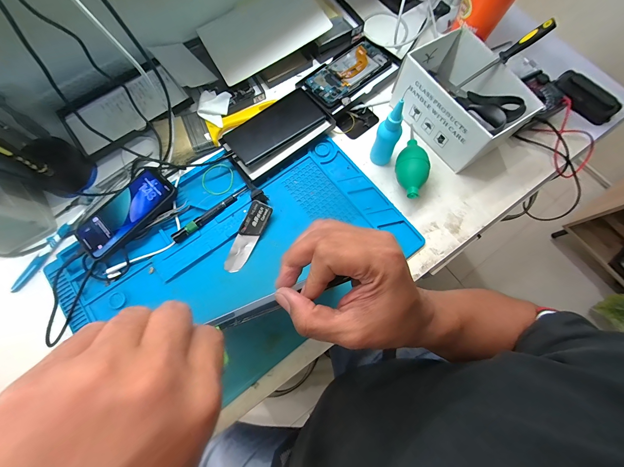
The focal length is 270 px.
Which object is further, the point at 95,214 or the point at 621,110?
the point at 621,110

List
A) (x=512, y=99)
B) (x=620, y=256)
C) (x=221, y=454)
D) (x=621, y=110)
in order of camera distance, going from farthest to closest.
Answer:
(x=620, y=256) > (x=221, y=454) > (x=621, y=110) > (x=512, y=99)

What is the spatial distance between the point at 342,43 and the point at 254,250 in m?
0.420

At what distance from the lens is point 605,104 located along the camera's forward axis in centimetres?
44.3

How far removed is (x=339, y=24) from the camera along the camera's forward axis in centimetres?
51.7

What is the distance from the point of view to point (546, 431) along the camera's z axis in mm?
186

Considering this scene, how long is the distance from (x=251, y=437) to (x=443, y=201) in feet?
2.137

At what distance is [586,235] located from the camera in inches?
40.09

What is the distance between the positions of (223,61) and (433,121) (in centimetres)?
37.9

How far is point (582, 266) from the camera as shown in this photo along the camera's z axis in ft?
3.593

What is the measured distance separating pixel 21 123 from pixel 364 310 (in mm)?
519

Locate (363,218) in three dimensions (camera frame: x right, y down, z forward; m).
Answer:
(0.079, -0.023, 0.418)

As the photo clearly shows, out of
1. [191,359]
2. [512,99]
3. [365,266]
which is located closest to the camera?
[191,359]

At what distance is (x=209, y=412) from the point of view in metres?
0.120

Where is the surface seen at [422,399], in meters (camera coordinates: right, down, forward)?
(0.108, 0.162, 0.264)

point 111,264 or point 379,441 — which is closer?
point 379,441

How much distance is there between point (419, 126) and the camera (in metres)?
0.453

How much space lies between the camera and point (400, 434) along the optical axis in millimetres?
254

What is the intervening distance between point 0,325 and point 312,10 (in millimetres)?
1699

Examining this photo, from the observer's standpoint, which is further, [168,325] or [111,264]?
[111,264]

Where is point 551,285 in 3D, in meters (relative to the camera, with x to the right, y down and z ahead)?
(1.051, 0.229, 1.191)

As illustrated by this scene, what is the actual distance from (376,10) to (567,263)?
1.230 meters

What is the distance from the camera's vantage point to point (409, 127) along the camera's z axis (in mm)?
471
